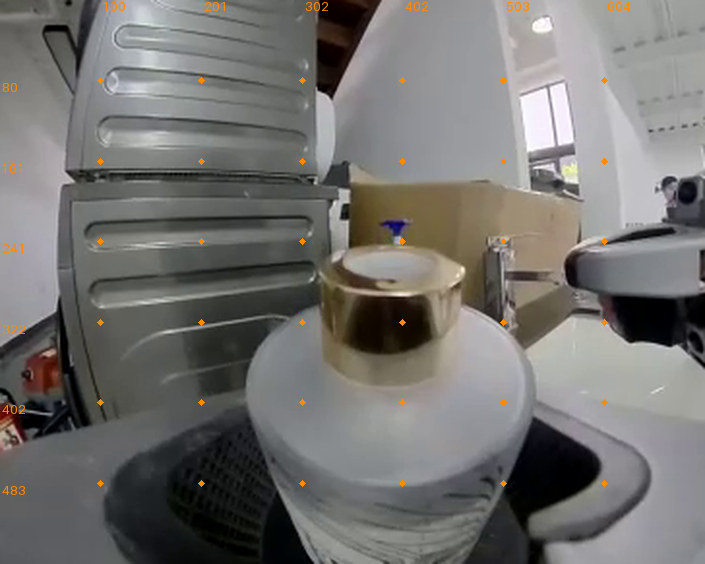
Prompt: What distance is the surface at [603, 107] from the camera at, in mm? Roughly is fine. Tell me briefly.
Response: I'd say 1124 mm.

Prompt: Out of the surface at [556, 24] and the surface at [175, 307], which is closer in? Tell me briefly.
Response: That's the surface at [175, 307].

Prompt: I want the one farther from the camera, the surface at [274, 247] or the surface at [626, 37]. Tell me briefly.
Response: Farther: the surface at [626, 37]

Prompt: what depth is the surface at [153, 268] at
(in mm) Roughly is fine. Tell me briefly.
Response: It's roughly 455 mm from the lens.

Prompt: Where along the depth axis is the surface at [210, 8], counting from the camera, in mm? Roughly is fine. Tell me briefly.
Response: Maybe 407 mm.

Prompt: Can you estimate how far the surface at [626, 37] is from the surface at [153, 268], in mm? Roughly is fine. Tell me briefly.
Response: Around 3879 mm, point to point.

